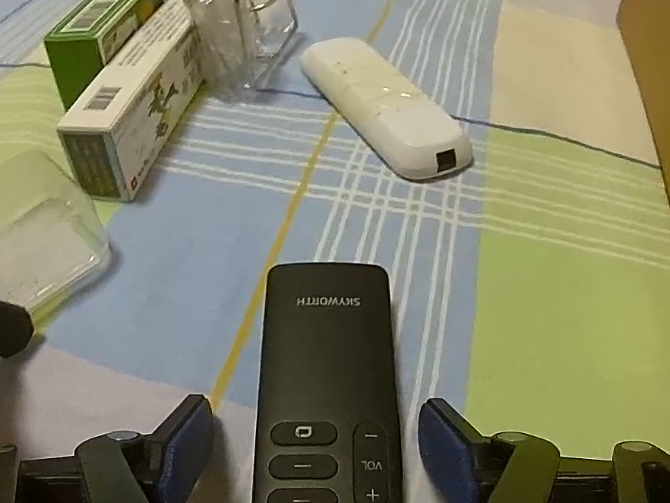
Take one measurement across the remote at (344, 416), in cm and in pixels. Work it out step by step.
Physical span: about 3.8 cm
Edge pixels: (257, 416), (398, 416)
Span in pixels = 398 - 257 = 141 px
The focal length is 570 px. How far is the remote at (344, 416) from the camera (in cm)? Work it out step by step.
Distance from the camera = focal length * physical span / span in pixels = 570 * 3.8 / 141 = 15.4 cm
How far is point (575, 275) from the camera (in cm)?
20.5
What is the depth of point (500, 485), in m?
0.081
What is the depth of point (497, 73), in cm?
30.0
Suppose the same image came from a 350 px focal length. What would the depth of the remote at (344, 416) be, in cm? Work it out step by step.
Distance from the camera = focal length * physical span / span in pixels = 350 * 3.8 / 141 = 9.4 cm
